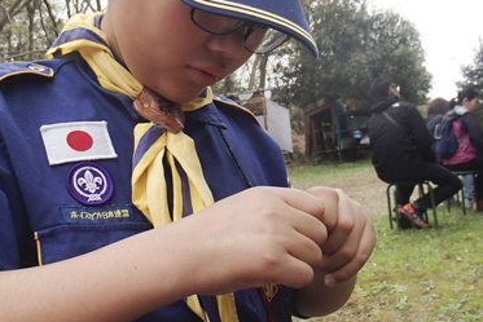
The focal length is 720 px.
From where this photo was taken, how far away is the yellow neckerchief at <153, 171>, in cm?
Roughly 53.3 cm.
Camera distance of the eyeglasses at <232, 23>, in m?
Roughly 0.547 m.
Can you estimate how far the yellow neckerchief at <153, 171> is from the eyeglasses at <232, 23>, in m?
Roughly 0.126 m.
